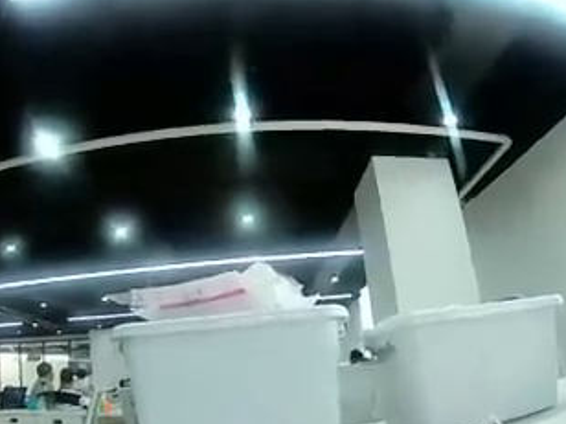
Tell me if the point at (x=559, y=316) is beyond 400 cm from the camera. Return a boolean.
False
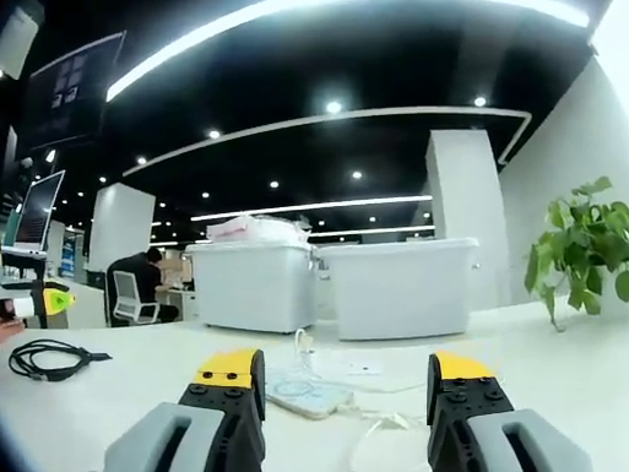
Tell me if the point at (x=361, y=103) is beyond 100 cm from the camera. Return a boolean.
True
